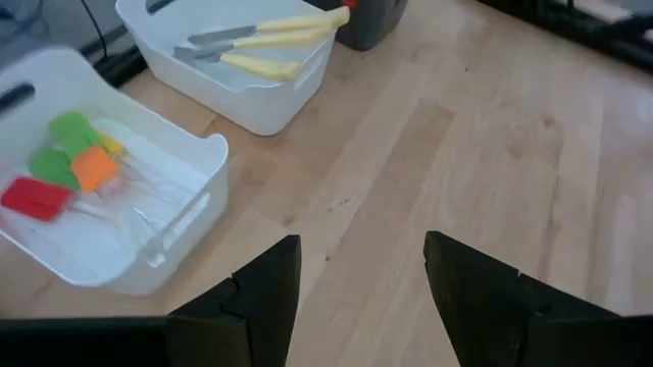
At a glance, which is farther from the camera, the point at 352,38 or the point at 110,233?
the point at 352,38

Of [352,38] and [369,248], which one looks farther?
[352,38]

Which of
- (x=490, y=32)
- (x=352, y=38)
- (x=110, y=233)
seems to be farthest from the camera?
(x=490, y=32)

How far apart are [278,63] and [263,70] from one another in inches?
0.58

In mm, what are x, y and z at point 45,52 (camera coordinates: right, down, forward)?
(-234, -111, 270)

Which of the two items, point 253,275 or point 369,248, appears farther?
point 369,248

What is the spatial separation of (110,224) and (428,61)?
42.8cm

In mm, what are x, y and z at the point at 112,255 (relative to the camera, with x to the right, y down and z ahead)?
(-179, 57, 272)

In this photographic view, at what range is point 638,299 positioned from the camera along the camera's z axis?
321mm

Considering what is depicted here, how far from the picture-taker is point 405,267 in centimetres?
30.1

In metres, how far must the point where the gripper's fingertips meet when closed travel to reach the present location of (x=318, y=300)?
0.183

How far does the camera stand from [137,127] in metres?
0.321

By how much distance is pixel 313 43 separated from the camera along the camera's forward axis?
33.7 centimetres

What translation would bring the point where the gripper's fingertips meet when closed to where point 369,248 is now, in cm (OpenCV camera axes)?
(2.8, 3.8, 19.7)

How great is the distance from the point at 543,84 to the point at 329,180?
14.34 inches

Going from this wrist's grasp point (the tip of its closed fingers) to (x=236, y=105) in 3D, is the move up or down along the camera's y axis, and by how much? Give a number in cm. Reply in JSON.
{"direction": "up", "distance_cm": 10.0}

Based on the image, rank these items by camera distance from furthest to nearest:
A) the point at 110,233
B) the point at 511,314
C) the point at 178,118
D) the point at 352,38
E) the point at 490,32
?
1. the point at 490,32
2. the point at 352,38
3. the point at 178,118
4. the point at 110,233
5. the point at 511,314

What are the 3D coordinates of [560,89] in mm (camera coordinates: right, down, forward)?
(334, -141, 472)

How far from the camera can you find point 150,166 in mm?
319

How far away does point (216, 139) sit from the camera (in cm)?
25.8

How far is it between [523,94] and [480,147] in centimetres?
13.5

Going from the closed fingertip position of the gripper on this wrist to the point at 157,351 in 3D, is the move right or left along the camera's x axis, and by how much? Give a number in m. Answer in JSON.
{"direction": "left", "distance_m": 0.029}

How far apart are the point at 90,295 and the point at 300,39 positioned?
0.297 m

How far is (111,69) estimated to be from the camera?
1.167ft

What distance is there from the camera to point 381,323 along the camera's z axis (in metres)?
0.272

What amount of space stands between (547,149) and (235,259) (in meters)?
0.389

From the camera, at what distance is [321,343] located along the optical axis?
25.8 centimetres
